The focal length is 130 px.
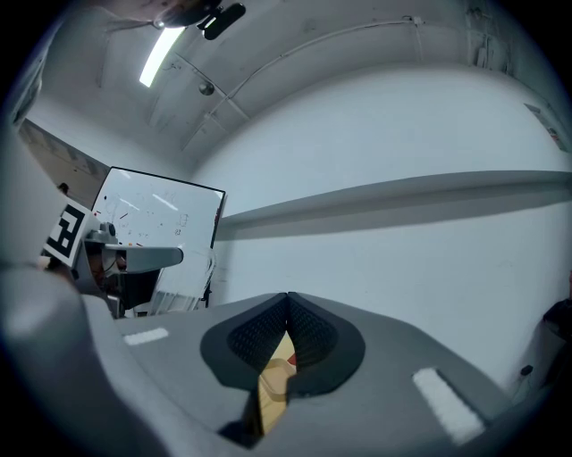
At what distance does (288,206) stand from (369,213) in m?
0.448

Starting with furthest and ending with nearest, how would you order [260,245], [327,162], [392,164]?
1. [260,245]
2. [327,162]
3. [392,164]

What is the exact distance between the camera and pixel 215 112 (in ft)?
4.991

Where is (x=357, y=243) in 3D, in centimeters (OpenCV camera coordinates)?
(34.5, 8.3, 61.6)

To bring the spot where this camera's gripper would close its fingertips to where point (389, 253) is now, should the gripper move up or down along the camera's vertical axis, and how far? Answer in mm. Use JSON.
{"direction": "down", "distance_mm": 73}

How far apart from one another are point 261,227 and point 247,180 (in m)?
0.395

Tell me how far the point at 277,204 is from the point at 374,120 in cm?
77.1

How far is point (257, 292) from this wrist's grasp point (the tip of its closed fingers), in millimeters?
844

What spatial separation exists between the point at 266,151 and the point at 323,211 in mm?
714

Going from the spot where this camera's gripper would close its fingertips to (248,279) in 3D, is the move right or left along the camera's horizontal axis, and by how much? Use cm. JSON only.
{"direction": "left", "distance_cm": 26.9}

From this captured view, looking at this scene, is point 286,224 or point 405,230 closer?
point 405,230

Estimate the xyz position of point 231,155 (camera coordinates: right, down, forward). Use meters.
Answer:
(-0.664, -0.845, 1.438)

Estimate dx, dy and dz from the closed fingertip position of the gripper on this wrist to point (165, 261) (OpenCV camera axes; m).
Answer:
(-0.149, -0.008, 0.029)

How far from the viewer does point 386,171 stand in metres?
0.484

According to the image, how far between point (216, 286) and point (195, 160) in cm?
290.1

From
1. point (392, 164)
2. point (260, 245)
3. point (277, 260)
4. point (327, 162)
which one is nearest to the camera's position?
point (392, 164)

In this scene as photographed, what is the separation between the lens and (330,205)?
0.731m

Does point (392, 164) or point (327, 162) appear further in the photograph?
point (327, 162)

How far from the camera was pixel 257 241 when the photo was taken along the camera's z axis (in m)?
0.971

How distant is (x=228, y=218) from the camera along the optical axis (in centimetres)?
104.5

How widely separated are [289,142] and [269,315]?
1074 mm

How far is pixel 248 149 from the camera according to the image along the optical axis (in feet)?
4.086

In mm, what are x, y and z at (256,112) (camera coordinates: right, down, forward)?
(-451, -1641, 1566)

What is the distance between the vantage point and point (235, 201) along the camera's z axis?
39.90 inches

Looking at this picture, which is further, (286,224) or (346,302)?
(286,224)

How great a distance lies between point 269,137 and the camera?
109.8 cm

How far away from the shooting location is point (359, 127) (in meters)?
0.626
